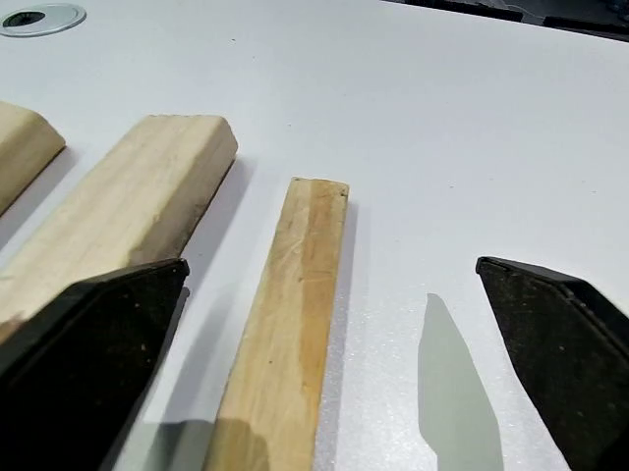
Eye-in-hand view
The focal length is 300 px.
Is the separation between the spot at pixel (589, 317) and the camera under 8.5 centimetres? yes
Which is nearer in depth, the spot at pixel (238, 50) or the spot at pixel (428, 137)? the spot at pixel (428, 137)
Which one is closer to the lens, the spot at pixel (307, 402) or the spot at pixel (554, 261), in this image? the spot at pixel (307, 402)
